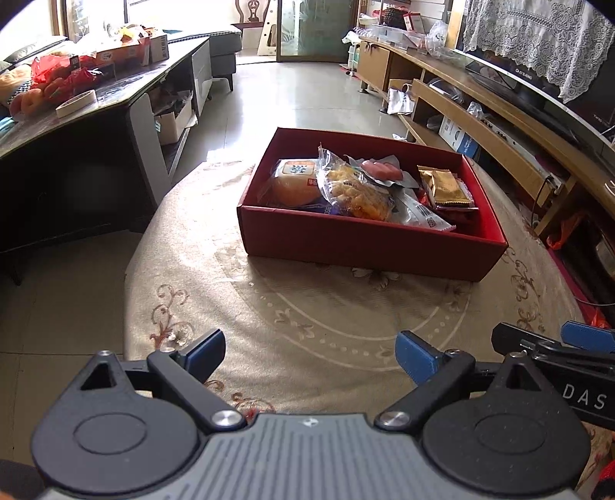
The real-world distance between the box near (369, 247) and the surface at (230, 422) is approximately 236 mm.
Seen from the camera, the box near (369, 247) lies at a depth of 275 mm.
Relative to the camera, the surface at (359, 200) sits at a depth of 276 mm.
